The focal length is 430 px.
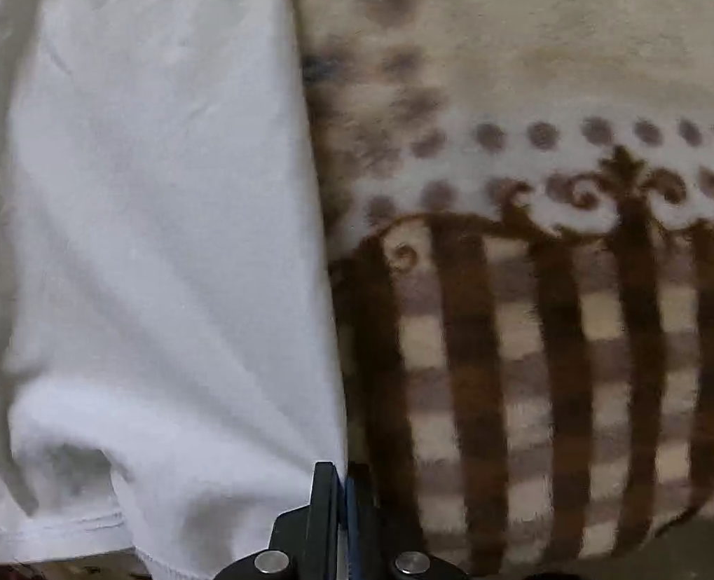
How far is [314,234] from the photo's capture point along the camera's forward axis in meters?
0.115

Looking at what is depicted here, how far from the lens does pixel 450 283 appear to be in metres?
0.115

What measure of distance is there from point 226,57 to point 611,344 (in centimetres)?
14.3

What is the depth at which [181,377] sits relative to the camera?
124mm

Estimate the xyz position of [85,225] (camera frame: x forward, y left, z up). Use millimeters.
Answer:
(129, 94, 26)

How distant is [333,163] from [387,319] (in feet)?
0.152

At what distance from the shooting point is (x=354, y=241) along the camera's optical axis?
0.119 metres

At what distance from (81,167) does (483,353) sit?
149mm

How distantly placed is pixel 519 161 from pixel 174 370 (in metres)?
0.119

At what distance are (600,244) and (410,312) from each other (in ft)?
0.190

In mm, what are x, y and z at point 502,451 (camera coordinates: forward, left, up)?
(114, -43, -46)

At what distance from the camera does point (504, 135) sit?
0.356 feet

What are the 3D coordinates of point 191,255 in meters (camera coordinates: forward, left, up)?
(0.123, 0.049, 0.012)

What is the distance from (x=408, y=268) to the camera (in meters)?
0.117

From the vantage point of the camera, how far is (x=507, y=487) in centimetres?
11.4

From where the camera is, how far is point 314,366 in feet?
0.372

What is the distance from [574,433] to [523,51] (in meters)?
0.113

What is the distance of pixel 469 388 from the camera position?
0.379ft
